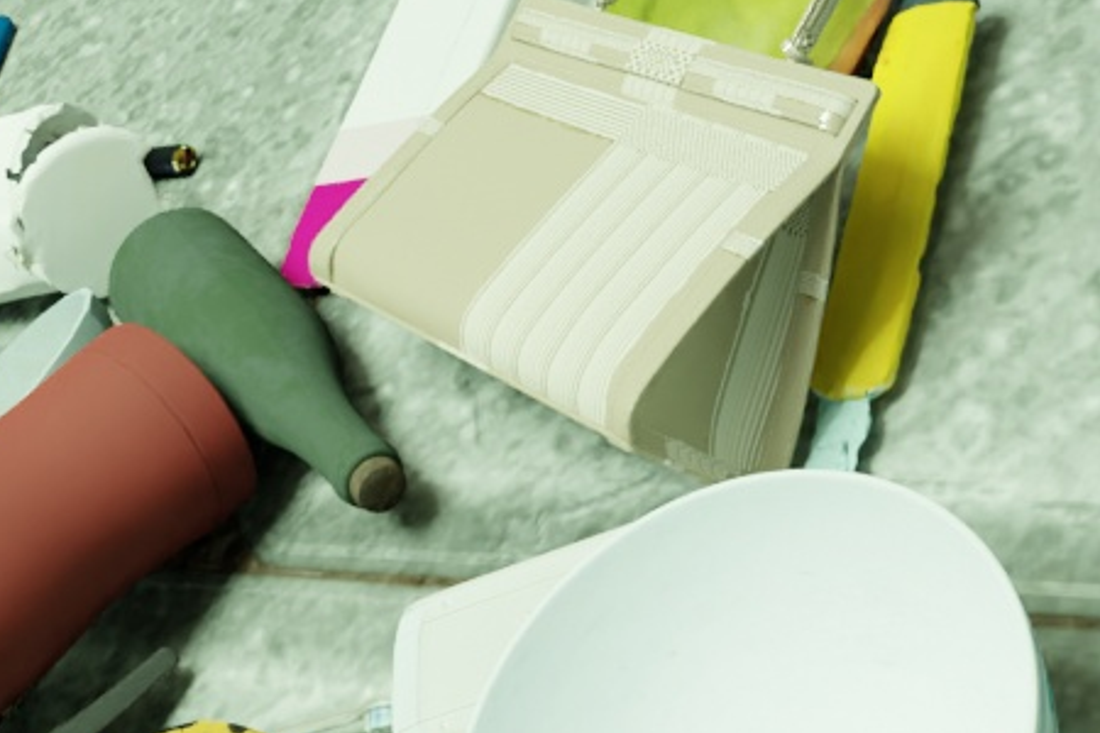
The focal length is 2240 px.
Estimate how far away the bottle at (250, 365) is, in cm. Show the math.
Opposite edges: (124, 237), (407, 477)
Real size ≈ 12.7 cm
Size in the image = √((407 − 124)² + (477 − 237)²) = 371 px
Distance = focal length × real size / size in the image = 2240 × 12.7 / 371 = 76.7 cm
